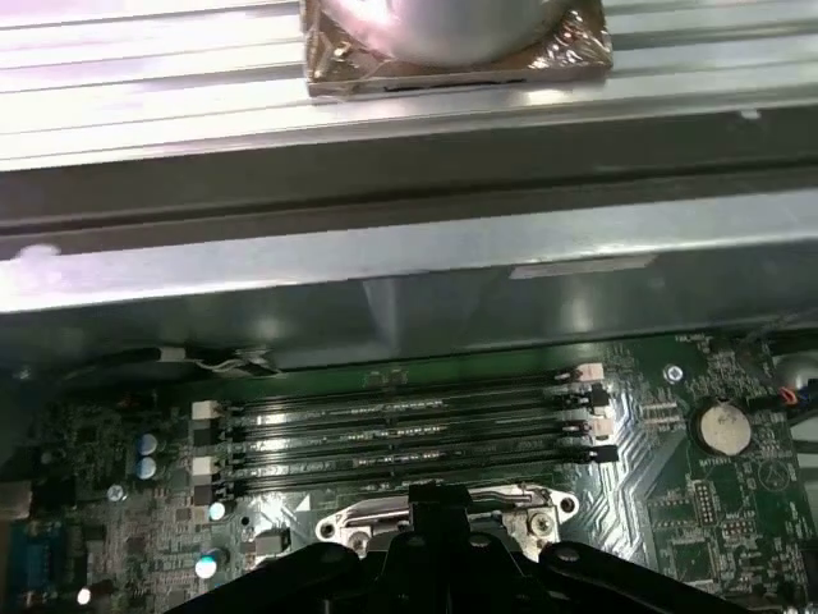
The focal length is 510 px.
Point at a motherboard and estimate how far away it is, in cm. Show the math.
Location: (162, 491)
Edge pixels: (29, 475), (797, 472)
Size in pixels = √((797 - 29)² + (475 - 472)²) = 768 px
Physical size ≈ 30.2 cm
Distance from the camera = focal length × physical size / size in pixels = 510 × 30.2 / 768 = 20.1 cm
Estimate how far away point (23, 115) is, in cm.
25.5
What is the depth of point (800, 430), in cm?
22.2
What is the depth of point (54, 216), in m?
0.07
